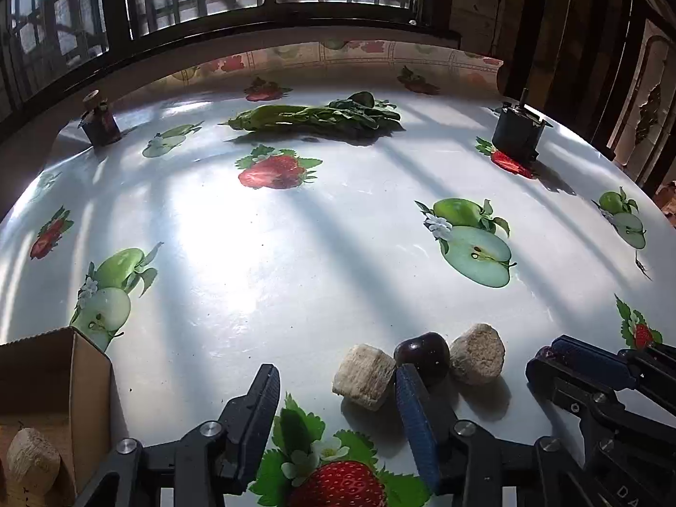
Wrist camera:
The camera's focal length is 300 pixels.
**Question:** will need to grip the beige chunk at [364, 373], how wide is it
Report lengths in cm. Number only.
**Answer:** 2.3

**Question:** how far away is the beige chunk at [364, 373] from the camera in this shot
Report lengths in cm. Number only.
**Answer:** 11.8

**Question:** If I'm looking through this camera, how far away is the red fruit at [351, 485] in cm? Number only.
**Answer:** 11.0

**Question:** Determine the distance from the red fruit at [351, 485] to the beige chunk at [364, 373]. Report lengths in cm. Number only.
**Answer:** 5.2

